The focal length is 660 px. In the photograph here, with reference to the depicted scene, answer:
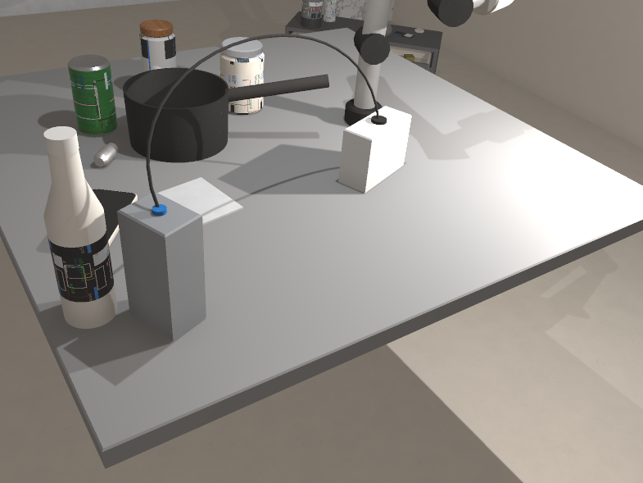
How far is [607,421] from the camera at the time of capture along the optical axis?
5.618 ft

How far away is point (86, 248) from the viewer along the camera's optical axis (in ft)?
2.265

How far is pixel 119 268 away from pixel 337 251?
287 mm

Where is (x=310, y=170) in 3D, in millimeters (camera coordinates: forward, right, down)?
(1083, -19, -116)

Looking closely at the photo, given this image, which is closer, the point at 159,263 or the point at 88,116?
the point at 159,263

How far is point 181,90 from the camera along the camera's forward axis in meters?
1.171

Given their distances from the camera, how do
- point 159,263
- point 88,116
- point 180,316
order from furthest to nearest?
point 88,116 → point 180,316 → point 159,263

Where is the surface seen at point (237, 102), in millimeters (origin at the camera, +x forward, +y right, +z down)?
(1214, -155, -256)

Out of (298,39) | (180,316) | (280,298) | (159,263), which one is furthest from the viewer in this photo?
(298,39)

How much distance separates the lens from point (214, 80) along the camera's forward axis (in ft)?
3.742

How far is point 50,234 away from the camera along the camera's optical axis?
683 mm

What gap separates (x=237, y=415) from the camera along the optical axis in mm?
1639

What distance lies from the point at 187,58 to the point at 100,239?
2.773 feet

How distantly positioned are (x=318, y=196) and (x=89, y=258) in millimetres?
411

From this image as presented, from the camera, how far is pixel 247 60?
117.3cm

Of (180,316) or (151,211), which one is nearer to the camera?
(151,211)

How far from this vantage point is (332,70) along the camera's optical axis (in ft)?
4.765

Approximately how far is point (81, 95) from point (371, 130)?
47.9cm

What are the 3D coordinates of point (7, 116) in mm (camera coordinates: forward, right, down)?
(1161, -552, -221)

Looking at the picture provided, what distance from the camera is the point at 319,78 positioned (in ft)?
3.579

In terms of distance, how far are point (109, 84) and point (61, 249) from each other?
0.490 meters

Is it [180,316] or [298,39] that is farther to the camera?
[298,39]

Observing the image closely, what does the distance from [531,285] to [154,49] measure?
1465 mm
